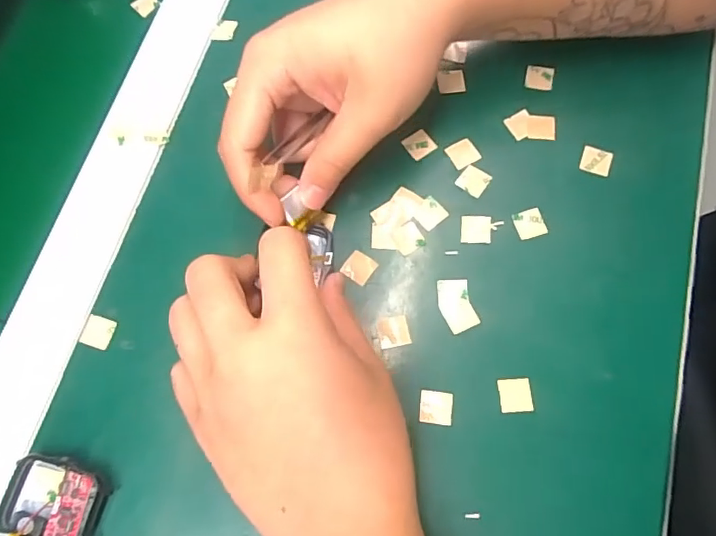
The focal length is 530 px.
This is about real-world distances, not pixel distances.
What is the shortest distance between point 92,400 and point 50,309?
5.6 cm

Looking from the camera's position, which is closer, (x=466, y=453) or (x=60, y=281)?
(x=466, y=453)

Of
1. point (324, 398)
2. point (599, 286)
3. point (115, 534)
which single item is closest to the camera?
point (324, 398)

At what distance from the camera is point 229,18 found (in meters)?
0.336

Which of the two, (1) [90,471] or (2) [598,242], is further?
(2) [598,242]

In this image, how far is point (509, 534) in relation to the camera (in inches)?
9.39

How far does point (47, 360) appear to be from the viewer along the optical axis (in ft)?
0.888

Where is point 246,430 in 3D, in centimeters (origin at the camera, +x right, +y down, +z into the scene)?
(-4.2, 6.1, 19.7)

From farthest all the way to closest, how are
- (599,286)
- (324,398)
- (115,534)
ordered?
(599,286) → (115,534) → (324,398)

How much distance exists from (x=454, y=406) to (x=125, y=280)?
185 millimetres

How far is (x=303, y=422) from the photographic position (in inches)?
7.55

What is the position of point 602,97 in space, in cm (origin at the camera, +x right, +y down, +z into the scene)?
(14.2, -9.9, 30.6)

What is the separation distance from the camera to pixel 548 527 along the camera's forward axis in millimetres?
240

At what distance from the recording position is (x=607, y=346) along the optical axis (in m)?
0.264

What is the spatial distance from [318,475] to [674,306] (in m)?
0.198

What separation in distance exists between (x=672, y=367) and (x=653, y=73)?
171mm

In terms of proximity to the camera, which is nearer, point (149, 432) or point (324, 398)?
point (324, 398)

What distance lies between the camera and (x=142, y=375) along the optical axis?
27.0 centimetres

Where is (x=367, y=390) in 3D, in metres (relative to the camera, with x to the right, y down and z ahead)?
(0.004, 0.047, 0.204)

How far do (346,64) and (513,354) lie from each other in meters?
0.160

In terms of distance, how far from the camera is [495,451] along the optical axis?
0.823ft

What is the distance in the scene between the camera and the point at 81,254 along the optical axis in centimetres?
28.8

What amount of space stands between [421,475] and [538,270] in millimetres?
120
